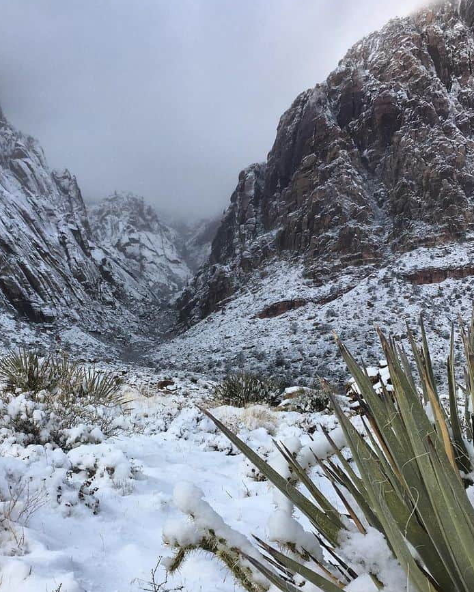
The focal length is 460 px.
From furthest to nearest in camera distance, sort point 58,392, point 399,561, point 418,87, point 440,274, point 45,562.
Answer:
point 418,87, point 440,274, point 58,392, point 45,562, point 399,561

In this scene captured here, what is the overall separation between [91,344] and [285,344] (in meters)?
26.5

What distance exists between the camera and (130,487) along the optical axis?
3552 millimetres

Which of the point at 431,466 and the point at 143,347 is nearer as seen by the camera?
the point at 431,466

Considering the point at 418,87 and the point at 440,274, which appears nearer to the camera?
the point at 440,274

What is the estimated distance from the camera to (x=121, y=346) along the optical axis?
70042mm

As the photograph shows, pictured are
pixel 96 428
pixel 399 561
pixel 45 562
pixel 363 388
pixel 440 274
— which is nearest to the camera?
pixel 399 561

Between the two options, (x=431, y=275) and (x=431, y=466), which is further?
(x=431, y=275)

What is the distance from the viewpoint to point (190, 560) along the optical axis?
91.2 inches

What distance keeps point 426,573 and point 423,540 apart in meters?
0.09

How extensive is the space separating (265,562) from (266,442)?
13.8ft

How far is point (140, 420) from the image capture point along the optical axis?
6915mm

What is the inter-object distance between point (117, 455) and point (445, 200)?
7277 cm

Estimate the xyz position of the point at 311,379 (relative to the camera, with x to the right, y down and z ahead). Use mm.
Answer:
(4639, 5368, 28824)

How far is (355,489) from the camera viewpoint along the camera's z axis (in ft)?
5.41

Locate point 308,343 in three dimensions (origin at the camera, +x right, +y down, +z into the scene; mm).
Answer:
(7038, 4905, 46424)

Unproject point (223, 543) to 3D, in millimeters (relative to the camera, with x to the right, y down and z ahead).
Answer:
(-41, 786, 1369)

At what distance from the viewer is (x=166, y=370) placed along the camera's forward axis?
112 feet

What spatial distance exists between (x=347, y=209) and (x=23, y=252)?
170 ft

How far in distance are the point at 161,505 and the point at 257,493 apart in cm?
103

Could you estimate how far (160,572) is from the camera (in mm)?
2246

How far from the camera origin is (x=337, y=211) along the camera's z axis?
7732 centimetres

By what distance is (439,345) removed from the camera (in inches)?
1497
